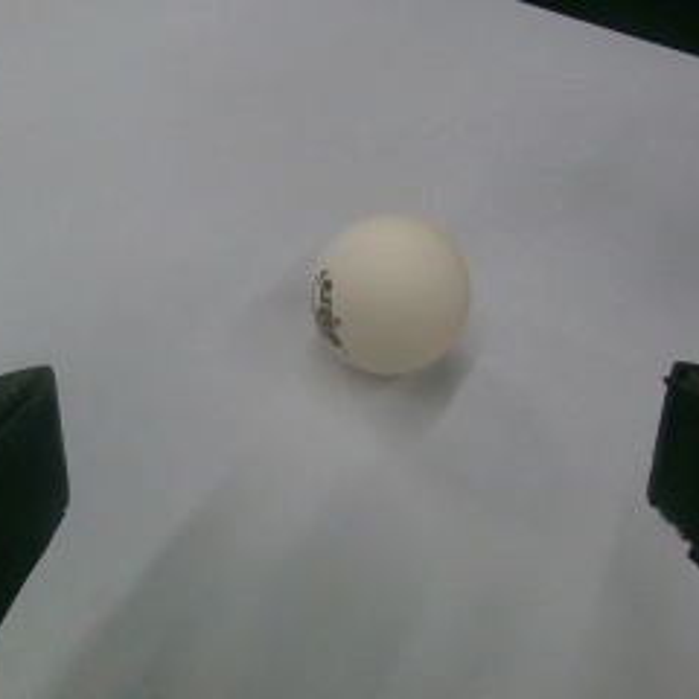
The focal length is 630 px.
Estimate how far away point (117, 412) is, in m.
0.15
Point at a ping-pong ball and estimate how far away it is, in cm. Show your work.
Location: (391, 281)
Endpoints: (391, 216), (391, 374)
Apparent size = 374 - 216 = 158 px
Actual size: about 3.8 cm
Distance = focal length * actual size / apparent size = 630 * 3.8 / 158 = 15.2 cm
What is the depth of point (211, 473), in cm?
14.4
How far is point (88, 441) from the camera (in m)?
0.15
